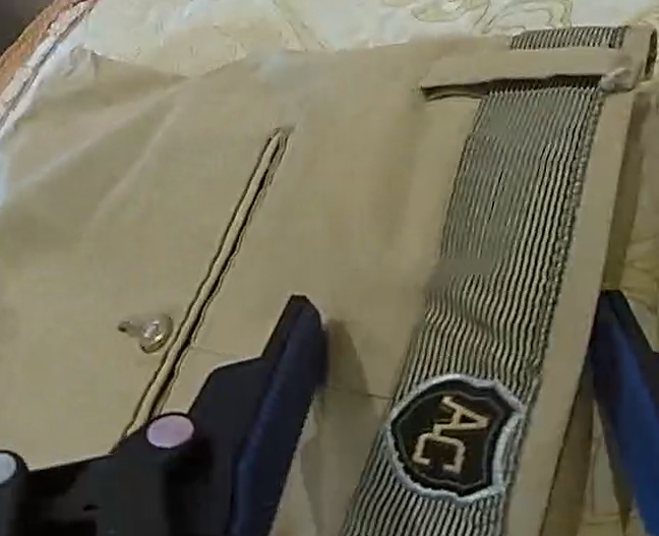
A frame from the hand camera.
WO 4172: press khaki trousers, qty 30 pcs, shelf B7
Is it more than 30 centimetres from the camera to the waistband at [510, 227]? Write 1 for yes and 0 for no.
0
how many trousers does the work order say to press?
30 pcs
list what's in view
khaki pants, patterned cloth, gripper fingers
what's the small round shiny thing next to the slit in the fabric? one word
button
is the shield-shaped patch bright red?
No, the shield patch is black with a pale border.
Judging from the image, how far is point [298, 405] from the waistband at [510, 227]? Tell me briefly.
They're about 5.2 centimetres apart.
